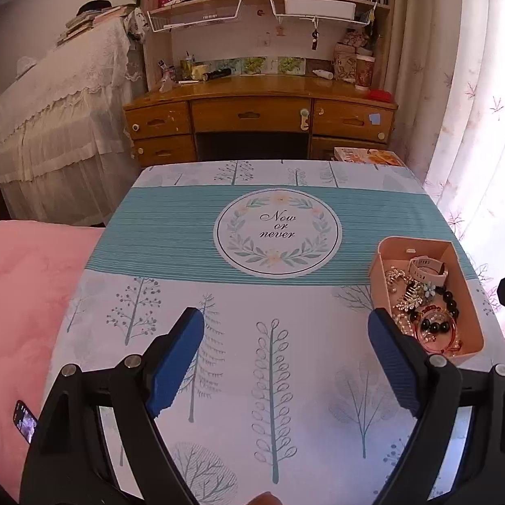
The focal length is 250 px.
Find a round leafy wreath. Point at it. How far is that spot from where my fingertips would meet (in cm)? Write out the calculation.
Where the fingertips would meet: at (286, 303), depth ≈ 13.1 cm
Round leafy wreath: at (278, 232), depth ≈ 37.9 cm
Forward = object depth - fingertip depth = 37.9 - 13.1 = 24.8 cm
Right of the fingertips ≈ -1.3 cm
Down from the fingertips ≈ -4.4 cm
Distance = √(forward² + right² + down²) = √(24.8² + (-1.3)² + (-4.4)²) = 25.2 cm
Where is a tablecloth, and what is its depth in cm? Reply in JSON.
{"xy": [172, 244], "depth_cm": 35.6}
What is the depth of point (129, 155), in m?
1.014
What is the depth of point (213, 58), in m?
1.096
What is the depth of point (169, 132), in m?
0.914
